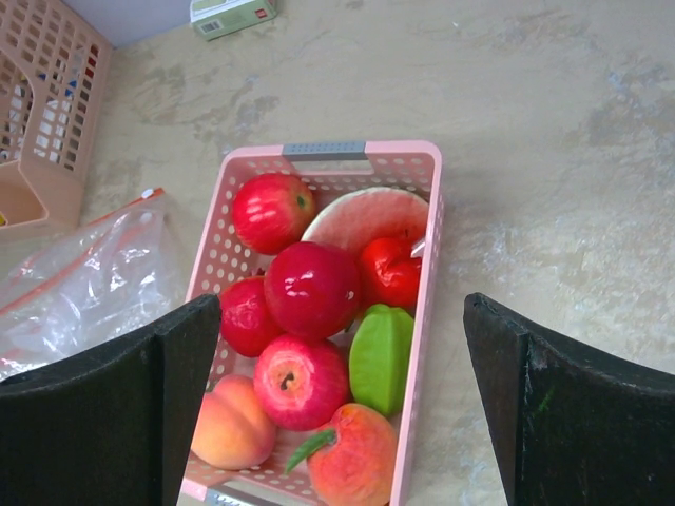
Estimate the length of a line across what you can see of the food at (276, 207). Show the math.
Real size ~ 7.9 cm
Opposite edges: (236, 234), (308, 188)
Size in pixels = sqrt((308 - 236)**2 + (234 - 188)**2) = 85 px
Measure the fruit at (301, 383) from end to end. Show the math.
Real size ~ 7.5 cm
Opposite edges: (254, 383), (347, 383)
Size in pixels = 347 - 254 = 93 px
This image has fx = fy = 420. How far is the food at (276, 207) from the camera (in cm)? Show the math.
Distance from the camera = focal length * real size / size in pixels = 420 * 7.9 / 85 = 39.0 cm
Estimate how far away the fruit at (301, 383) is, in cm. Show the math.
Distance from the camera = focal length * real size / size in pixels = 420 * 7.5 / 93 = 33.9 cm
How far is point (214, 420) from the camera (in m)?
0.327
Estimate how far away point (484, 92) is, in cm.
40.7
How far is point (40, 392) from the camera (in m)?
0.063
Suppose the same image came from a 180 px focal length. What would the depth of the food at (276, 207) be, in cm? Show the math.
Distance from the camera = focal length * real size / size in pixels = 180 * 7.9 / 85 = 16.7 cm
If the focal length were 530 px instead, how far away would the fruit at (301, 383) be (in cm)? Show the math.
Distance from the camera = focal length * real size / size in pixels = 530 * 7.5 / 93 = 42.7 cm
